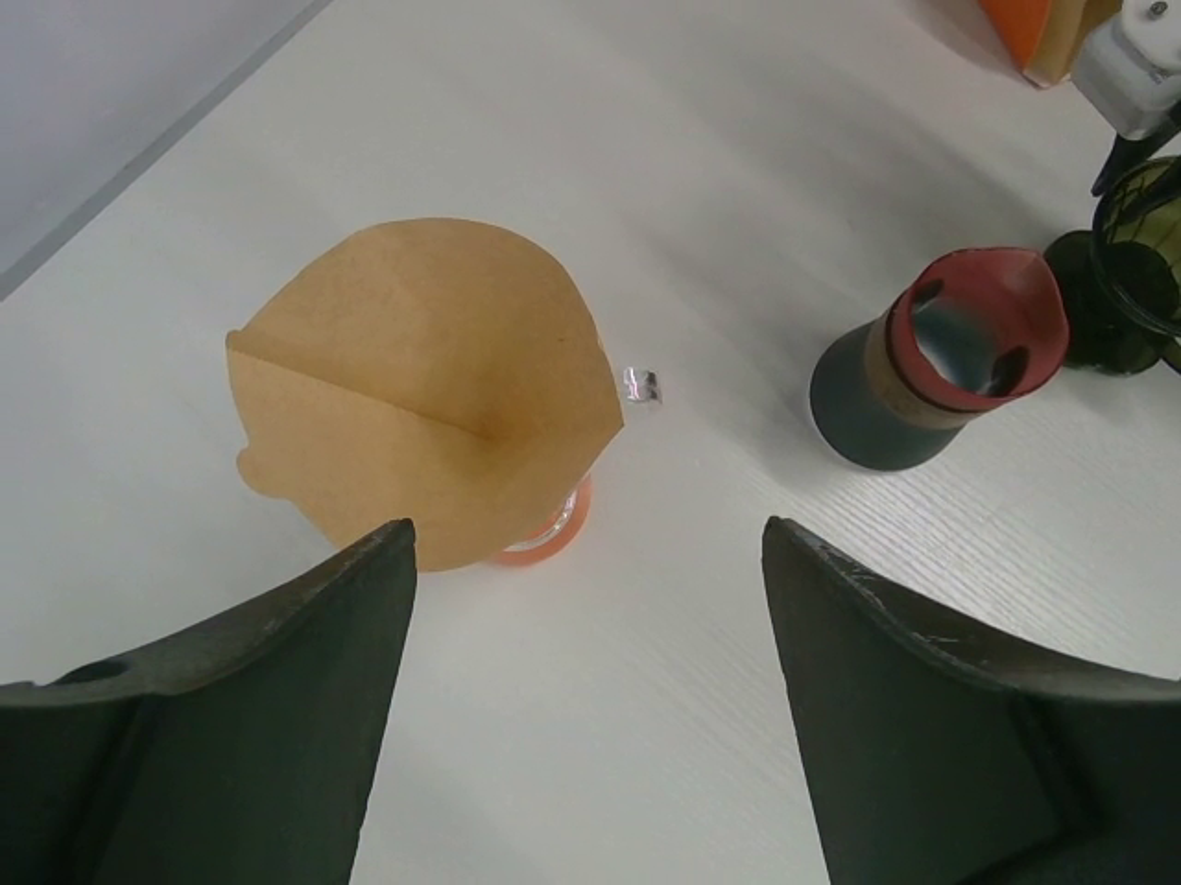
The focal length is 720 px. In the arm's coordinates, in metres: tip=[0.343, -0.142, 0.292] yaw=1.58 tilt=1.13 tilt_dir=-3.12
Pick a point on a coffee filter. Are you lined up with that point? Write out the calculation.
Coffee filter: pixel (434, 415)
Going straight down, the gripper lands at: (612, 595)
Error right in the image ~ -0.064 m
Error up in the image ~ 0.062 m
Image right, in the arm's axes = (cos(yaw), sin(yaw)) = (cos(1.58), sin(1.58)) = (-0.009, 1.000)
Image up, in the arm's axes = (-sin(yaw), cos(yaw)) = (-1.000, -0.009)
Move = error right * image right + error up * image up = -0.064 * (-0.009, 1.000) + 0.062 * (-1.000, -0.009) = (-0.061, -0.065) m
Goal = tip + move = (0.343, -0.142) + (-0.061, -0.065) = (0.282, -0.207) m
Distance to move = sqrt((-0.061)**2 + (-0.065)**2) = 0.089 m
Lined up (within 0.02 m)? 0.089 >= 0.02, so no
